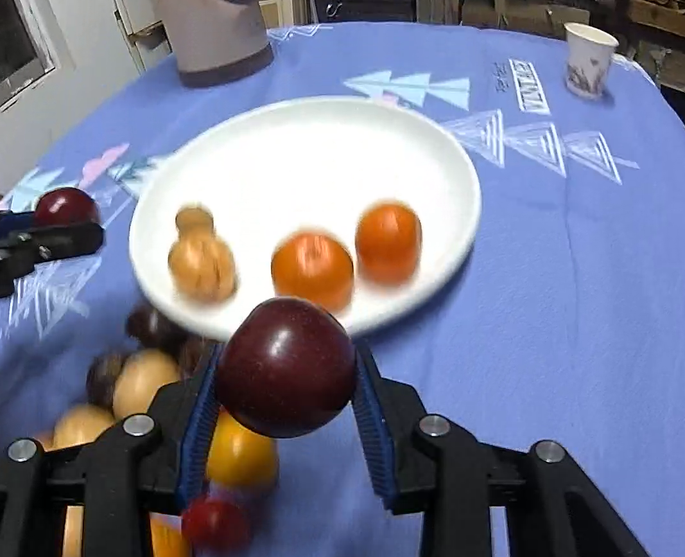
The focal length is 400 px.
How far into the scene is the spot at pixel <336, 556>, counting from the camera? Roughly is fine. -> Looks like 0.15 m.
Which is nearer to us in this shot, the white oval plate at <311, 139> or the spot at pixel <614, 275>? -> The spot at pixel <614, 275>, by the look of it.
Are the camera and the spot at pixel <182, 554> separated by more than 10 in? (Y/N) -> N
